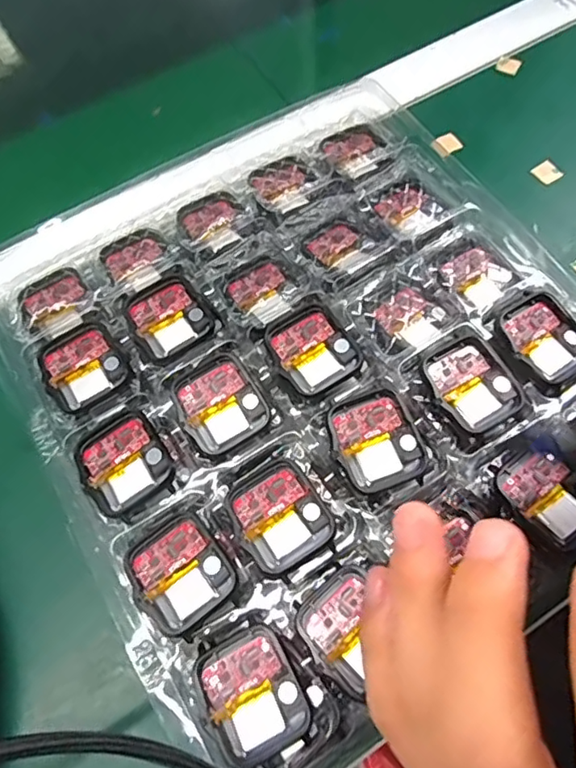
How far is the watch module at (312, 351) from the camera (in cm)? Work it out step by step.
Edge pixels: (292, 315), (334, 386)
Physical size: about 4.0 cm
Size in the image = sqrt((334 - 292)^2 + (386 - 315)^2) = 82 px
Focal length: about 550 px
Distance = focal length * physical size / size in the image = 550 * 4.0 / 82 = 26.8 cm
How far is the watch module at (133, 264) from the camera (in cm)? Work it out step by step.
Edge pixels: (107, 275), (167, 246)
Physical size: about 3.7 cm
Size in the image = sqrt((167 - 107)^2 + (275 - 246)^2) = 67 px
Distance = focal length * physical size / size in the image = 550 * 3.7 / 67 = 30.4 cm
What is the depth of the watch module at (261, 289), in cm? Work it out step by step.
Edge pixels: (232, 310), (291, 273)
Physical size: about 3.7 cm
Size in the image = sqrt((291 - 232)^2 + (310 - 273)^2) = 70 px
Distance = focal length * physical size / size in the image = 550 * 3.7 / 70 = 29.1 cm
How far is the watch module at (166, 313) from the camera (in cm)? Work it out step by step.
Edge pixels: (138, 344), (203, 301)
Physical size: about 4.0 cm
Size in the image = sqrt((203 - 138)^2 + (344 - 301)^2) = 78 px
Distance = focal length * physical size / size in the image = 550 * 4.0 / 78 = 28.2 cm
